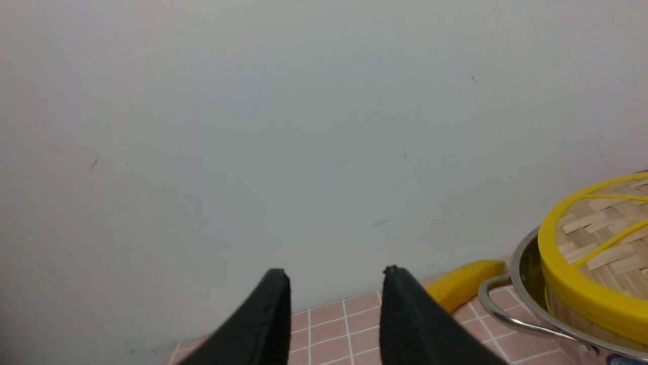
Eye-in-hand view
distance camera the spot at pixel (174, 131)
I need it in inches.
21.9 inches

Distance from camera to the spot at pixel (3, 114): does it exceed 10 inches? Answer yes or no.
yes

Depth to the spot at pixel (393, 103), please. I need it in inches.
21.4 inches

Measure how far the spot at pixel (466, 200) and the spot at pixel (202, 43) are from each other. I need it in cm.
36.9 centimeters

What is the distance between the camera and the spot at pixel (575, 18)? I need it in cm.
51.2 centimeters

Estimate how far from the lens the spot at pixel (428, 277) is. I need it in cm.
60.7 centimeters

